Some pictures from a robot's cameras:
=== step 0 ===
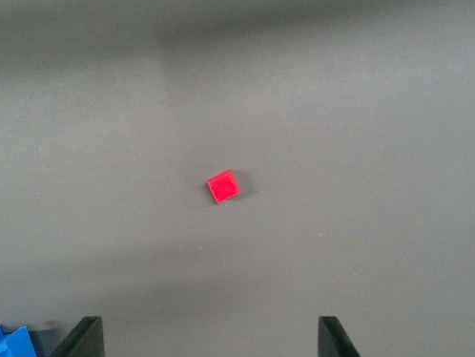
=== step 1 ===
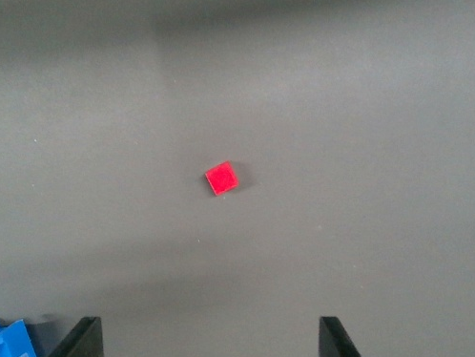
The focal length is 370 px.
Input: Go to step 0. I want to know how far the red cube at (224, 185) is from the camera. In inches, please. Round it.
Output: approximately 22 inches
